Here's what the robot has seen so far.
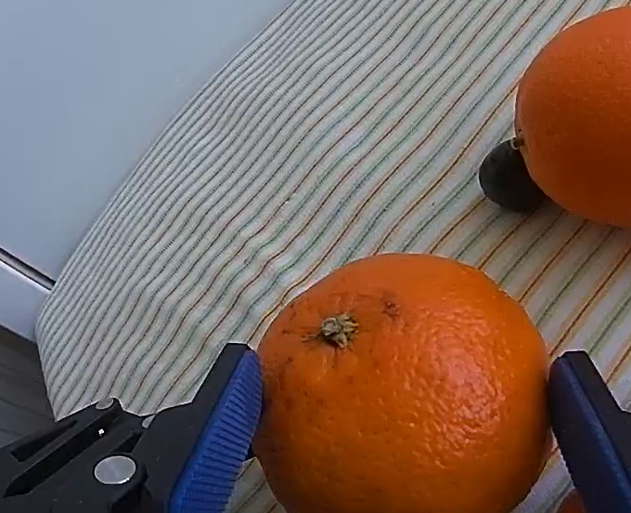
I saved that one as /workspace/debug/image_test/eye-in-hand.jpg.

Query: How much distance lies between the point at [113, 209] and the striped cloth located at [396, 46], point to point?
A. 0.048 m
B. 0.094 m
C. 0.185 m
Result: C
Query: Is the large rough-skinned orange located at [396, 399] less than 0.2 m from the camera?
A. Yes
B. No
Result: A
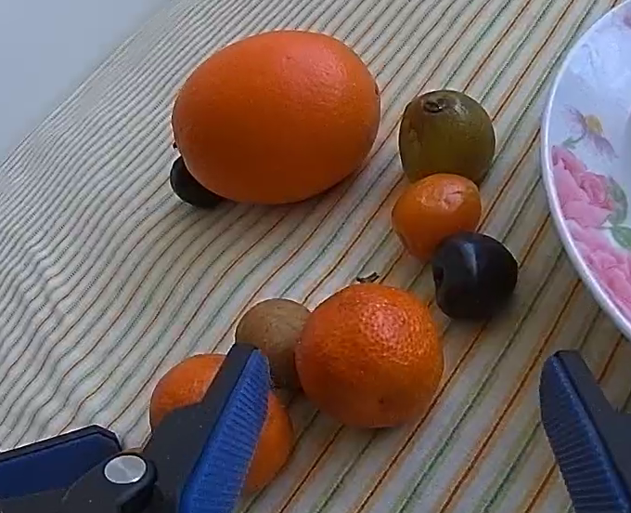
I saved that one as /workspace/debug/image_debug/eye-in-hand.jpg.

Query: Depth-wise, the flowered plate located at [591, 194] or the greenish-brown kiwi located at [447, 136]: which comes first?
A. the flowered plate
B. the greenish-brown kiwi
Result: A
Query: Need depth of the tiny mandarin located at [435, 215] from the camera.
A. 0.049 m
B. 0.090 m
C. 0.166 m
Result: C
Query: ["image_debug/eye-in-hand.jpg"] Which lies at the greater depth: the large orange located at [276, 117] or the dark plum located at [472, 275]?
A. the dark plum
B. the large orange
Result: B
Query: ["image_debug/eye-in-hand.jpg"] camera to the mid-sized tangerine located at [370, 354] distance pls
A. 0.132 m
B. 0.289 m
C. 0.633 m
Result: A
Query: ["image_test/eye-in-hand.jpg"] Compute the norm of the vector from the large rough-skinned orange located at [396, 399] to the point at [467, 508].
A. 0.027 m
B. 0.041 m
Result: A
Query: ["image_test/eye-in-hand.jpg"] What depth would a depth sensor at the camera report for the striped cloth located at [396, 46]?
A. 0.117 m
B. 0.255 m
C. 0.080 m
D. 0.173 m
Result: B
